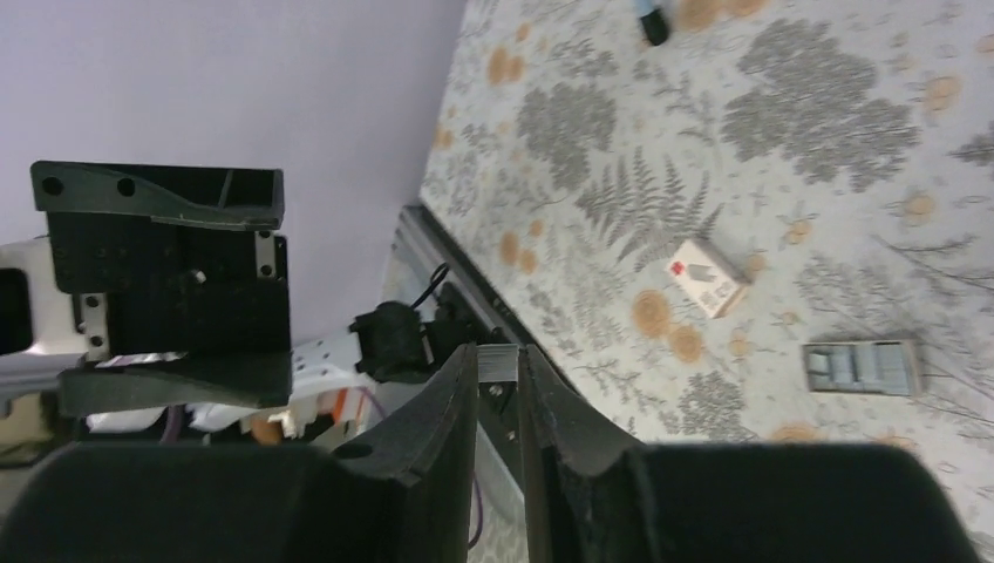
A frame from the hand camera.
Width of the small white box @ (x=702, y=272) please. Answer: roughly 35 mm
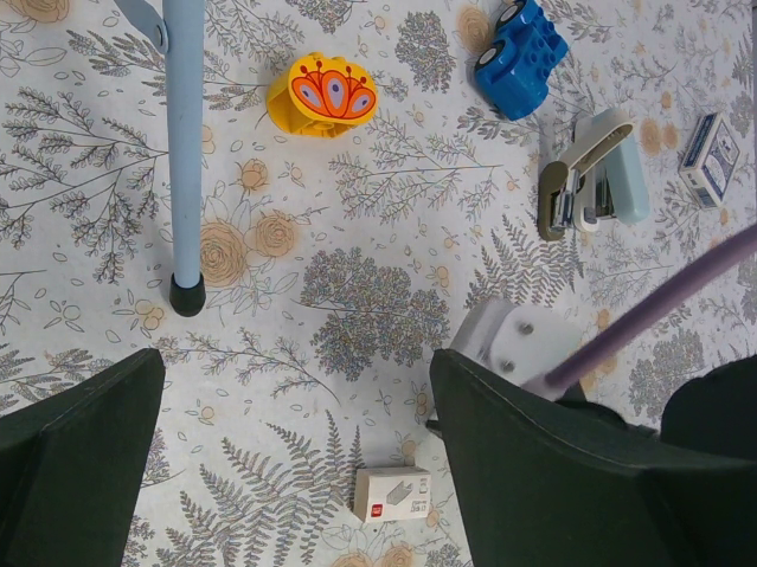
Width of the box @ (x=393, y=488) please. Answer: roughly 34 mm
